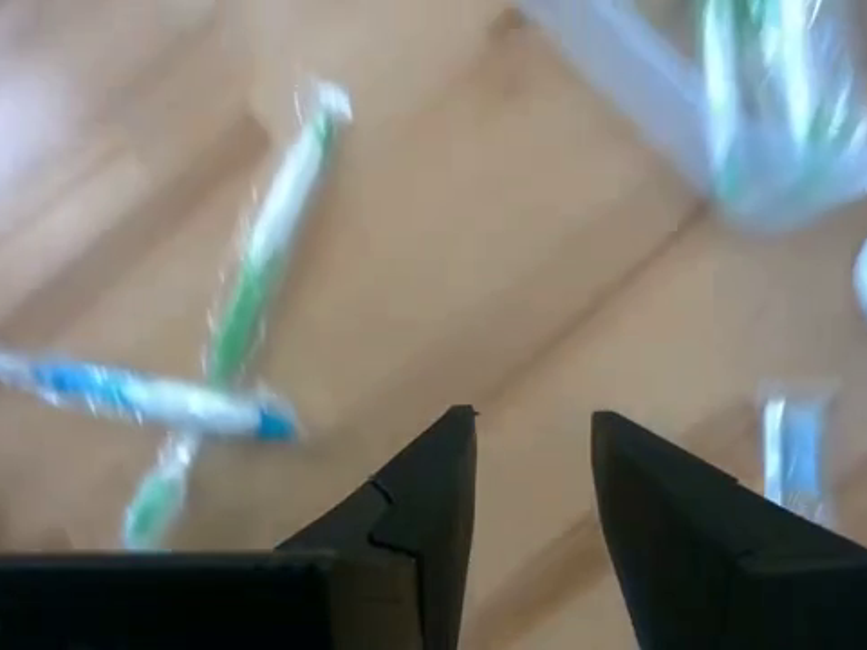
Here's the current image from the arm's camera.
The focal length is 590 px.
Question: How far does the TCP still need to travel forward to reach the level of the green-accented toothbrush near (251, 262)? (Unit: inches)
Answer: approximately 5.3 in

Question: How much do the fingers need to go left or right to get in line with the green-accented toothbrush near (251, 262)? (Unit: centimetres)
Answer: left: 10.3 cm

